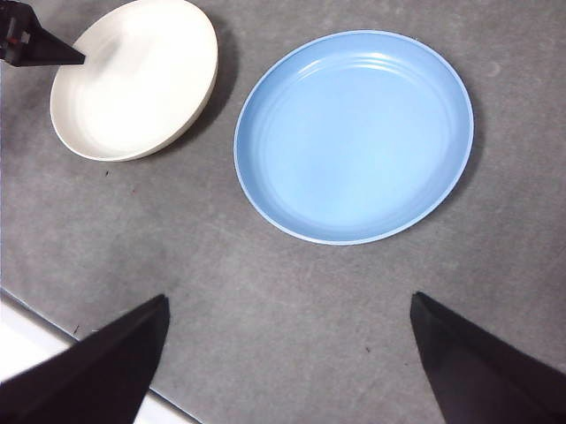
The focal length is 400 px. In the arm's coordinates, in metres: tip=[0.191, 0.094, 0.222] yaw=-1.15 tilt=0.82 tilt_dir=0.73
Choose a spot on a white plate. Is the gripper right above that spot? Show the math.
White plate: at (142, 86)
Spot straight below the gripper: (372, 350)
Error right in the image ≈ -0.226 m
Error up in the image ≈ 0.275 m
Image right, in the arm's axes = (cos(yaw), sin(yaw)) = (cos(-1.15), sin(-1.15)) = (0.408, -0.913)
Image up, in the arm's axes = (-sin(yaw), cos(yaw)) = (0.913, 0.408)
Move = error right · image right + error up · image up = -0.226 · (0.408, -0.913) + 0.275 · (0.913, 0.408) = (0.159, 0.319) m
Goal = tip + move = (0.191, 0.094) + (0.159, 0.319) = (0.350, 0.413) m
Length of the move = √(0.159² + 0.319²) = 0.356 m
Lined up (within 0.02 m)? 0.356 ≥ 0.02, so no
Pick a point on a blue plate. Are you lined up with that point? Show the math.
Blue plate: at (352, 141)
Spot straight below the gripper: (372, 350)
Error right in the image ≈ -0.003 m
Error up in the image ≈ 0.177 m
Image right, in the arm's axes = (cos(yaw), sin(yaw)) = (cos(-1.15), sin(-1.15)) = (0.408, -0.913)
Image up, in the arm's axes = (-sin(yaw), cos(yaw)) = (0.913, 0.408)
Move = error right · image right + error up · image up = -0.003 · (0.408, -0.913) + 0.177 · (0.913, 0.408) = (0.160, 0.075) m
Goal = tip + move = (0.191, 0.094) + (0.160, 0.075) = (0.351, 0.169) m
Length of the move = √(0.160² + 0.075²) = 0.177 m
Lined up (within 0.02 m)? 0.177 ≥ 0.02, so no
